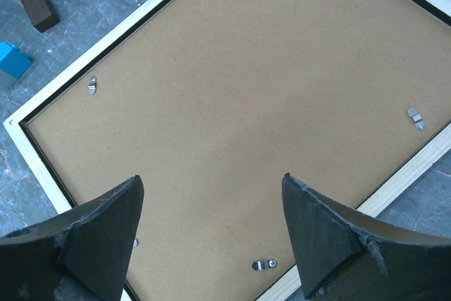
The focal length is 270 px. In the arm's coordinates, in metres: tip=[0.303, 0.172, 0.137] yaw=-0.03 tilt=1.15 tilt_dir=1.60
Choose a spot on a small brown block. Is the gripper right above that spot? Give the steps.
Small brown block: at (39, 12)
Where the gripper would land: (228, 199)
Gap right in the image ≈ -0.246 m
Gap up in the image ≈ 0.243 m
Image right, in the arm's axes = (cos(yaw), sin(yaw)) = (cos(-0.03), sin(-0.03)) = (1.000, -0.030)
Image up, in the arm's axes = (-sin(yaw), cos(yaw)) = (0.030, 1.000)
Move = gap right · image right + gap up · image up = -0.246 · (1.000, -0.030) + 0.243 · (0.030, 1.000) = (-0.239, 0.250) m
Target = tip + move = (0.303, 0.172) + (-0.239, 0.250) = (0.064, 0.422) m
Length of the move = √((-0.239)² + 0.250²) = 0.346 m
Lined up (within 0.02 m)? 0.346 ≥ 0.02, so no
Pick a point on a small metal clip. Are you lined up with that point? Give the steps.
Small metal clip: at (416, 116)
Where the gripper would land: (228, 199)
Gap right in the image ≈ 0.178 m
Gap up in the image ≈ 0.075 m
Image right, in the arm's axes = (cos(yaw), sin(yaw)) = (cos(-0.03), sin(-0.03)) = (1.000, -0.030)
Image up, in the arm's axes = (-sin(yaw), cos(yaw)) = (0.030, 1.000)
Move = gap right · image right + gap up · image up = 0.178 · (1.000, -0.030) + 0.075 · (0.030, 1.000) = (0.180, 0.070) m
Target = tip + move = (0.303, 0.172) + (0.180, 0.070) = (0.483, 0.242) m
Length of the move = √(0.180² + 0.070²) = 0.193 m
Lined up (within 0.02 m)? 0.193 ≥ 0.02, so no
